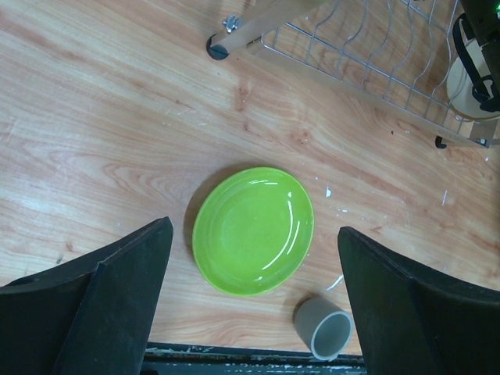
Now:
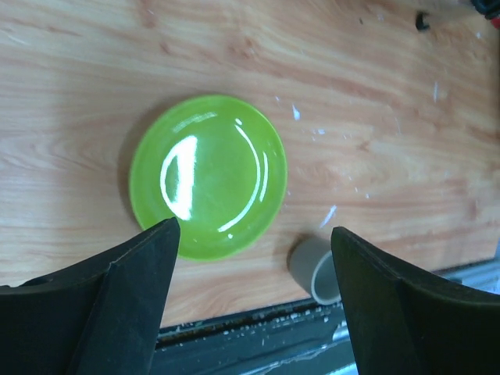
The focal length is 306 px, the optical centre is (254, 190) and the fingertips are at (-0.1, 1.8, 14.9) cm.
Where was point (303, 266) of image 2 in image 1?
[307, 321]
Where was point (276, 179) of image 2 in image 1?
[302, 241]
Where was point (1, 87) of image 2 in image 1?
[134, 133]
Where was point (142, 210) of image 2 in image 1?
[198, 243]
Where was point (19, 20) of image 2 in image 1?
[159, 93]
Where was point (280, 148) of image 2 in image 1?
[311, 217]
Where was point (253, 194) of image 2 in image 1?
[282, 249]
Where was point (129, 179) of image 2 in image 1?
[197, 216]
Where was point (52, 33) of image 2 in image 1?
[176, 104]
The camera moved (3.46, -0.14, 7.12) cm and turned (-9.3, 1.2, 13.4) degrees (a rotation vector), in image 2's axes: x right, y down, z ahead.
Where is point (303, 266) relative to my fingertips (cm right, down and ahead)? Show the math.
In image 1: (307, 321)
Lens distortion: small
Corrected for the turn = (307, 321) rotated by (9.3, -1.2, -13.4) degrees = (320, 252)
Parallax in x = 320 - 303 = 17 px
Pixels from centre = 320 - 254 = 66 px
Depth = (focal length × move right - pixels from centre × move ahead) / parallax = (306 × 3.46 - 66 × 7.12) / 17 = (1058.76 - 469.92) / 17 = 588.84 / 17 = 34.6 cm
Right of the camera = (x - centre x) × depth / focal length = (303 - 254) × 34.6 / 306 = 5.5 cm
Down from the camera = (y - centre y) × depth / focal length = (266 - 190) × 34.6 / 306 = 8.6 cm
Offset = (right, down, depth) - fingertips = (5.5, 8.6, 34.6) - (-0.1, 1.8, 14.9) = (5.6, 6.8, 19.7) cm
Is that point where the fingertips would close? no
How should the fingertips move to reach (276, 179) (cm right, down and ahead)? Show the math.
In image 1: (302, 241)
Lens distortion: small
Corrected for the turn = (302, 241) rotated by (9.3, -1.2, -13.4) degrees = (300, 180)
Parallax in x = 300 - 276 = 24 px
Pixels from centre = 300 - 254 = 46 px
Depth = (focal length × move right - pixels from centre × move ahead) / parallax = (306 × 3.46 - 46 × 7.12) / 24 = (1058.76 - 327.52) / 24 = 731.24 / 24 = 30.5 cm
Right of the camera = (x - centre x) × depth / focal length = (276 - 254) × 30.5 / 306 = 2.2 cm
Down from the camera = (y - centre y) × depth / focal length = (179 - 190) × 30.5 / 306 = -1.1 cm
Offset = (right, down, depth) - fingertips = (2.2, -1.1, 30.5) - (-0.1, 1.8, 14.9) = (2.3, -2.9, 15.6) cm
Is that point where the fingertips would close? no
